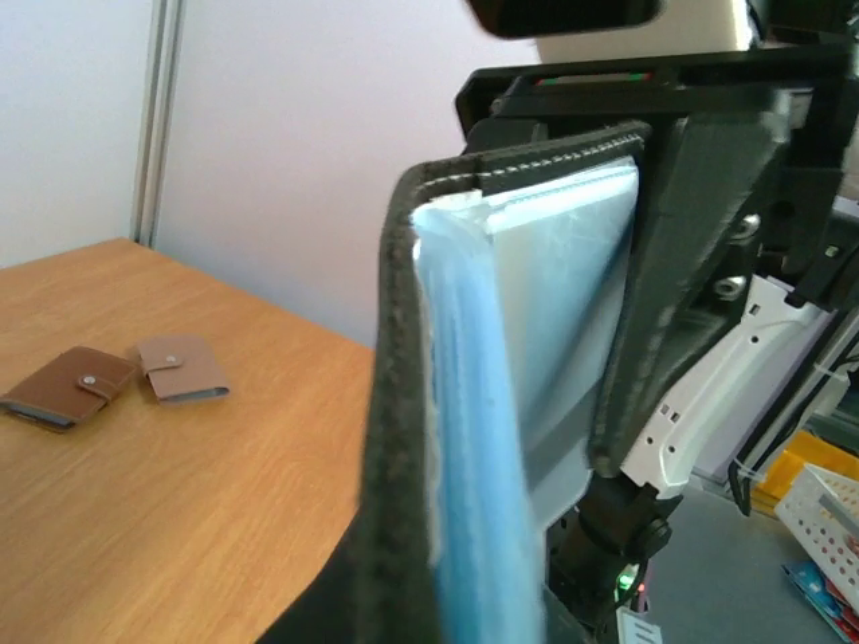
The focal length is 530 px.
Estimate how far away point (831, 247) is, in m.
0.368
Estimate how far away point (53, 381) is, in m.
0.508
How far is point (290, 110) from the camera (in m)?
0.749
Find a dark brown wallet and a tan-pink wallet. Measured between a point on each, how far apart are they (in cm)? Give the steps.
Dark brown wallet: at (61, 389), depth ≈ 50.2 cm
Tan-pink wallet: at (181, 369), depth ≈ 58.4 cm
Offset in the image plane ≈ 8.1 cm
Depth offset = 58.4 - 50.2 = 8.2 cm
Total distance = √(offset in the image plane² + depth offset²) = √(8.1² + 8.2²) = 11.5 cm
